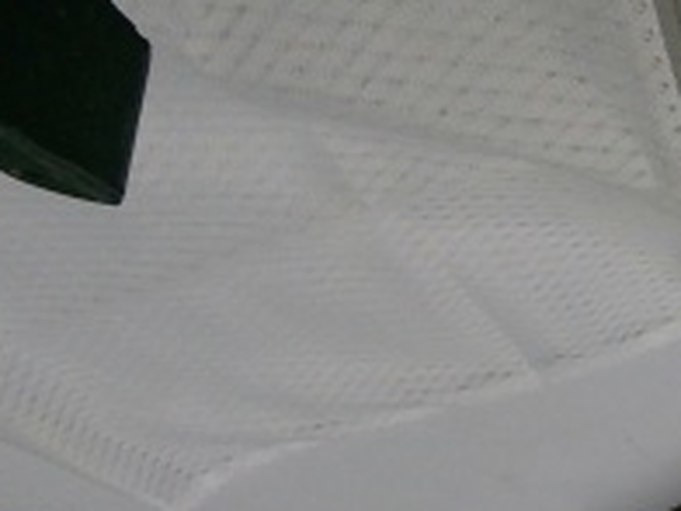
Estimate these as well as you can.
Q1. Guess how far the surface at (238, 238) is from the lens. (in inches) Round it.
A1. 10 inches.

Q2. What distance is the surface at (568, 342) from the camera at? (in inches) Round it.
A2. 12 inches.

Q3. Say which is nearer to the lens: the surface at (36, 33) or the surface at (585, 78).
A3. The surface at (36, 33).

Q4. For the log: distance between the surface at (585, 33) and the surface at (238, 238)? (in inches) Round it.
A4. 5 inches.

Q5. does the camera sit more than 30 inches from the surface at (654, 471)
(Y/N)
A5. N.

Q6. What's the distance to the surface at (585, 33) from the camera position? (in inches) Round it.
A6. 6 inches.

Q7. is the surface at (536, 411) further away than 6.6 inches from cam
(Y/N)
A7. Y.

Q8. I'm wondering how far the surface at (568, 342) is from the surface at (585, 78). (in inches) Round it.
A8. 6 inches.

